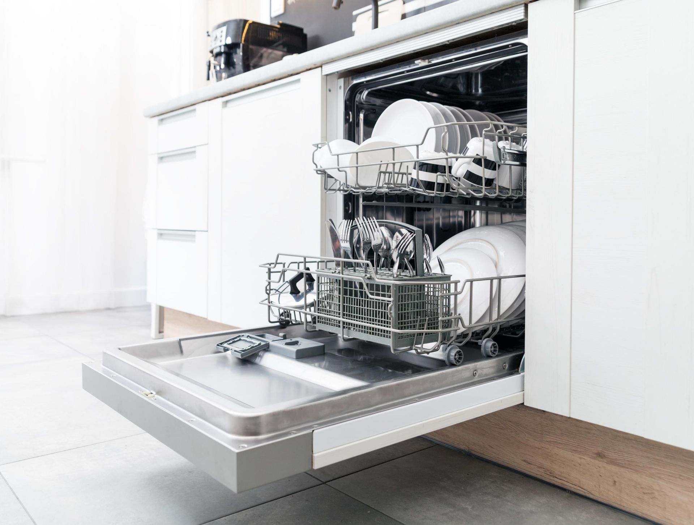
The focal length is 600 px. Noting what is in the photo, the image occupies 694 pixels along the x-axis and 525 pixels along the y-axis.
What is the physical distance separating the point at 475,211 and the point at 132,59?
2851 mm

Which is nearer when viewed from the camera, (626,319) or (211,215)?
(626,319)

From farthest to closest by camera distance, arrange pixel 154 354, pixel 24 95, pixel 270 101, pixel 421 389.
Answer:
1. pixel 24 95
2. pixel 270 101
3. pixel 154 354
4. pixel 421 389

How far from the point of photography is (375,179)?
1326 mm

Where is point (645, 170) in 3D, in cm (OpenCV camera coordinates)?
(46, -14, 93)

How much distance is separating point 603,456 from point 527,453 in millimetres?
182

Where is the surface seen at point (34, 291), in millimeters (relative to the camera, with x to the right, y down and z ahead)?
(-1769, 167, 3383)

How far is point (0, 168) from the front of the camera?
3.27 m

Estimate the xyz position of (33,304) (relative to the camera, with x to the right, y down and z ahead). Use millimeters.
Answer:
(-1769, 239, 3367)

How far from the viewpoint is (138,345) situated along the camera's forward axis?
106 cm

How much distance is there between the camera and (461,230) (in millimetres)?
1753

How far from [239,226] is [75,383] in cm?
77

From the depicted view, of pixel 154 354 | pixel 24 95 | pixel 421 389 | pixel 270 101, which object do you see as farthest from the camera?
pixel 24 95

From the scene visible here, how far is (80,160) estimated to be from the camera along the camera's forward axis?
11.4 ft

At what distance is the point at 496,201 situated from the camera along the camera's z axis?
5.41 feet

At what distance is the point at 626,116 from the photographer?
0.95 metres

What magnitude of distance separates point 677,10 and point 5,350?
101 inches

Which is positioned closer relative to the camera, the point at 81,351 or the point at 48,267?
the point at 81,351

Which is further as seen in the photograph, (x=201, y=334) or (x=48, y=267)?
(x=48, y=267)

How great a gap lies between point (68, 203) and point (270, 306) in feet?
8.94

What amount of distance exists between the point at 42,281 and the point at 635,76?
331 centimetres

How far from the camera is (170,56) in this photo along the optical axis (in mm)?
3836

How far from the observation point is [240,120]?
1.91 metres
